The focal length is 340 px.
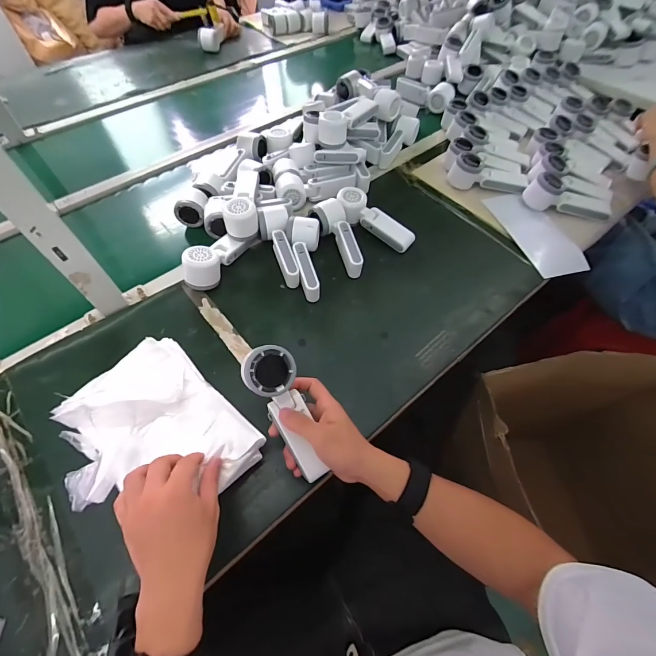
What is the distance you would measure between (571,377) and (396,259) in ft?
2.201

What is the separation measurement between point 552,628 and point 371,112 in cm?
86.3

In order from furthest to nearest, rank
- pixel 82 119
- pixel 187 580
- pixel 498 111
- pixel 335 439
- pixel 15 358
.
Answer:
pixel 82 119 > pixel 498 111 > pixel 15 358 > pixel 335 439 > pixel 187 580

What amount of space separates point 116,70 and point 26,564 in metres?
1.366

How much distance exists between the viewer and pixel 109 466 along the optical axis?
376mm

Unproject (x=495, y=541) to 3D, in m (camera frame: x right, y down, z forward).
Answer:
(0.178, 0.227, 0.364)

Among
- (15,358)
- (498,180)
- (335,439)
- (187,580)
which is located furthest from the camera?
(498,180)

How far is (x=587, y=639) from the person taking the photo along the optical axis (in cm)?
25.8

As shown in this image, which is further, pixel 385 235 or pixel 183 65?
pixel 183 65

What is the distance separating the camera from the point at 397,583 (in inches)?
21.49

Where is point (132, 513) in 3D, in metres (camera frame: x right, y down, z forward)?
(-0.180, 0.172, 0.316)

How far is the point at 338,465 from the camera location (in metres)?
0.378

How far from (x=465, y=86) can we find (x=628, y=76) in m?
0.419

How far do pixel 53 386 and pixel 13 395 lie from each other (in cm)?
4.8

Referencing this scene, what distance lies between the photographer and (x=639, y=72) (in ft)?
2.941

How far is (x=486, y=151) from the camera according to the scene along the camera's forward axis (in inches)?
30.14

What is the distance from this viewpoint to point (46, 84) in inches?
39.93

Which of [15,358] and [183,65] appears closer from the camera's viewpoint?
[15,358]

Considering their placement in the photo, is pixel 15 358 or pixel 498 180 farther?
pixel 498 180

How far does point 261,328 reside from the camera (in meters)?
0.551

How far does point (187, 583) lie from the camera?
0.297 m

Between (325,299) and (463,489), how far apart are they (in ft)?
1.126

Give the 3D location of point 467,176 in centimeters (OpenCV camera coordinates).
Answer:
(29.4, -31.8, 71.9)
